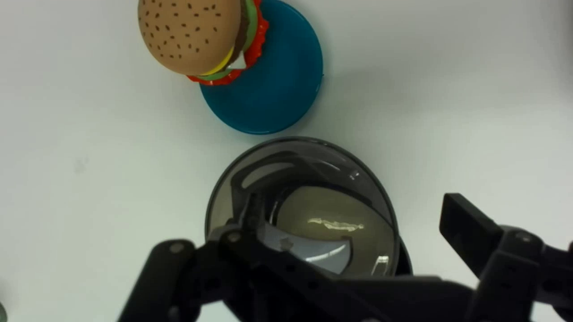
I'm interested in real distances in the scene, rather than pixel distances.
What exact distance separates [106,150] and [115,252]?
0.101 m

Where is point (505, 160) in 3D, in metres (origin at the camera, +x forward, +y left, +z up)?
(0.228, -0.150, 0.001)

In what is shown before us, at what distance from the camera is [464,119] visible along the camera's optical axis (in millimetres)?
228

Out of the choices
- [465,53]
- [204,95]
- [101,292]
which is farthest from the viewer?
[101,292]

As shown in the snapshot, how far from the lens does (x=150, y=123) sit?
28.0cm

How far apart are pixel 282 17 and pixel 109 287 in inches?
11.97

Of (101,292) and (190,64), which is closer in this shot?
(190,64)

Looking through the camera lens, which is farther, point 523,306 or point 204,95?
point 204,95

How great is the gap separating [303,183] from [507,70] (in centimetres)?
15.7

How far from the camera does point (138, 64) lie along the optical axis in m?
0.271

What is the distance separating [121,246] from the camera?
31.5cm

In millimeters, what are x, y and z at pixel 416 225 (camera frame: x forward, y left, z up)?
(250, -98, -48)

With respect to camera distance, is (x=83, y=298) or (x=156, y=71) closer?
(x=156, y=71)

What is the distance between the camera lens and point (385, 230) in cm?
18.0

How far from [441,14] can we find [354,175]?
12.8 cm

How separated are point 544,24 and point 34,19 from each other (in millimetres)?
390

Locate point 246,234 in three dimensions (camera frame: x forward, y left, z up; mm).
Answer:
(118, 15, -26)

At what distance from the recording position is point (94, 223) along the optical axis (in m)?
0.316

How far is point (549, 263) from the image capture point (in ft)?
0.362

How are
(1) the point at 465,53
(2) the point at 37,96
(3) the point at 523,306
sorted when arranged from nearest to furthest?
(3) the point at 523,306
(1) the point at 465,53
(2) the point at 37,96

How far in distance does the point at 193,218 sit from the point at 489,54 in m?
0.259

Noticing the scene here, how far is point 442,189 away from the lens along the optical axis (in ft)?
0.789

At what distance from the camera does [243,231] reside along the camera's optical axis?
11.9 cm
